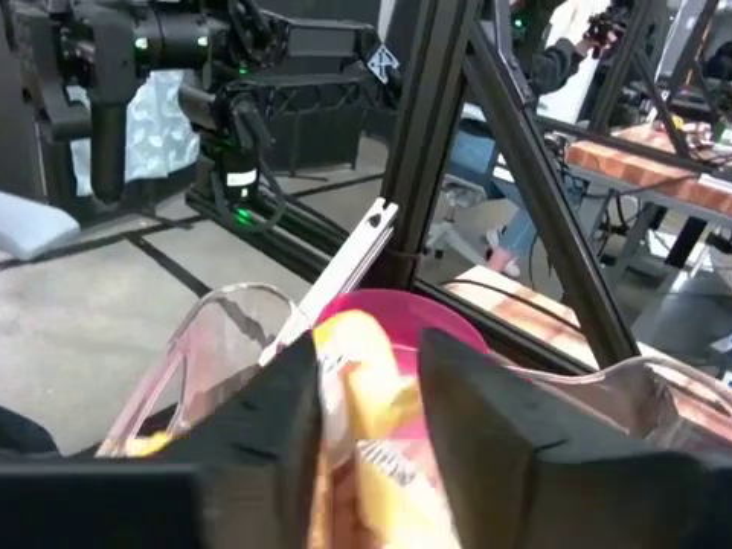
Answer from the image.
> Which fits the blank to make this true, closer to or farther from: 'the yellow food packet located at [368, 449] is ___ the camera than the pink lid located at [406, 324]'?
closer to
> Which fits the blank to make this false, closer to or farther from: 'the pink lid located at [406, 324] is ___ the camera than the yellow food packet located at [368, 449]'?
closer to
